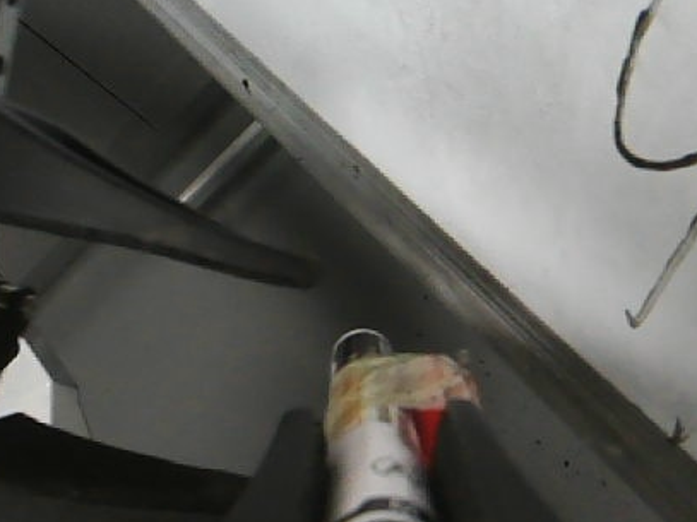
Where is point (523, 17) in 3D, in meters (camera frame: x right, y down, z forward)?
(0.045, -0.062, 0.214)

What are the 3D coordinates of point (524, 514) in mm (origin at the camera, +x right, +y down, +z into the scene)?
(17, 25, 83)

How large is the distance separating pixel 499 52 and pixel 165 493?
13.8 cm

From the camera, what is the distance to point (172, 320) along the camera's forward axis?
1393 mm

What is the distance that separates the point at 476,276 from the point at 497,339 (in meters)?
0.020

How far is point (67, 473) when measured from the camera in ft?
0.542

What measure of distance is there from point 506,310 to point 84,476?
0.132 m

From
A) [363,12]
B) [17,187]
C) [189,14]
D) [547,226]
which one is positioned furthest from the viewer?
[189,14]

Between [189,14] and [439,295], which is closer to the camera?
[439,295]

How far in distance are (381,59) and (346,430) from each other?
0.174 metres

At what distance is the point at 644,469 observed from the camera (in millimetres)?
227

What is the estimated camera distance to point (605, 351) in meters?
0.227

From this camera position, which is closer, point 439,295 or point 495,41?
point 495,41

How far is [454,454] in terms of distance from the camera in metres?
0.095

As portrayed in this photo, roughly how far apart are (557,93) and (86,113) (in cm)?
109.4

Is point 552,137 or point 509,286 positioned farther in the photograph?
point 509,286

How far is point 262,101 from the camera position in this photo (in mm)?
310

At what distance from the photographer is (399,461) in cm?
9.5

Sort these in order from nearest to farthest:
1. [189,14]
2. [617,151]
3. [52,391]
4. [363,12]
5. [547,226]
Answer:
[617,151] < [547,226] < [363,12] < [189,14] < [52,391]

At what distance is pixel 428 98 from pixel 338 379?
0.137 m

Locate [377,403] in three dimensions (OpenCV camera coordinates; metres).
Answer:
(0.004, 0.019, 0.113)

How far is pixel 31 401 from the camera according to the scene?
0.437 metres

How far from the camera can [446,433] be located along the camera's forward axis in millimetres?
100
